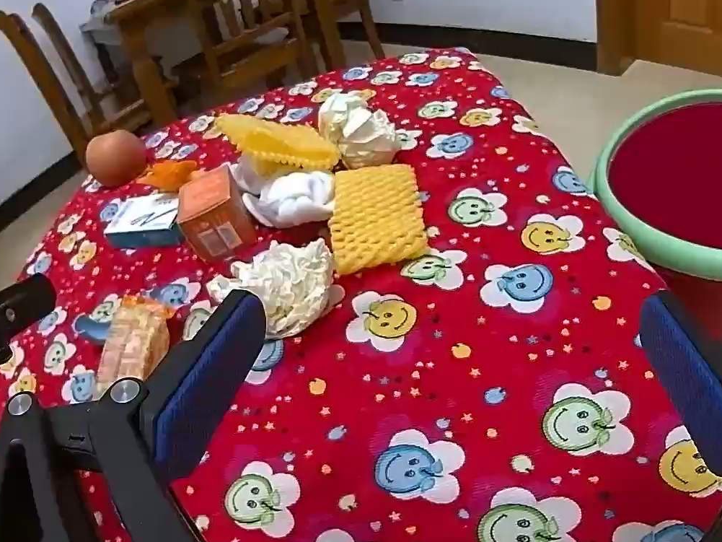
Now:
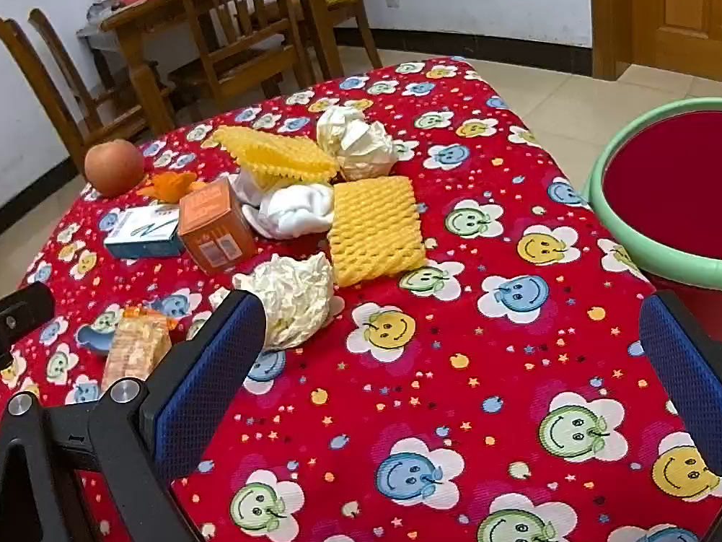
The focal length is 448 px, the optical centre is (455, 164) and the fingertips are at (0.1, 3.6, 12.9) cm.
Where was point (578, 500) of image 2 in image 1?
[582, 495]
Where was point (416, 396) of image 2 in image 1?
[416, 386]
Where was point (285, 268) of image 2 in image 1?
[283, 255]
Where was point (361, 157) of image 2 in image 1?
[363, 145]
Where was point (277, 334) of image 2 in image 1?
[275, 322]
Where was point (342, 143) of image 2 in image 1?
[343, 130]
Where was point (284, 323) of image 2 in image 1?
[283, 311]
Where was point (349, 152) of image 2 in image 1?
[351, 140]
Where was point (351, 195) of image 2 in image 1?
[352, 183]
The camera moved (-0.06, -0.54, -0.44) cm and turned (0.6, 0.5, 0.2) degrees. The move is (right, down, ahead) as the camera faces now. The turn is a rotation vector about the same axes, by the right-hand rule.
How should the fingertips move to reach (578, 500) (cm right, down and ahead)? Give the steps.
Match in image 1: (582, 495)
Lens distortion: too large to triangulate
Depth ≈ 13.6 cm
Right of the camera ≈ 4.9 cm
Down from the camera ≈ 13.3 cm
From the fingertips = (right, down, depth) − fingertips = (4.9, 13.3, 13.6) − (0.1, 3.6, 12.9) = (4.8, 9.7, 0.7) cm
Is that point where the fingertips would close? no
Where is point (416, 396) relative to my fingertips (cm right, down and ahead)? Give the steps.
Match in image 1: (416, 386)
Lens distortion: too large to triangulate
Depth ≈ 19.2 cm
Right of the camera ≈ -1.9 cm
Down from the camera ≈ 11.0 cm
From the fingertips = (right, down, depth) − fingertips = (-1.9, 11.0, 19.2) − (0.1, 3.6, 12.9) = (-2.0, 7.4, 6.3) cm
Is that point where the fingertips would close? no
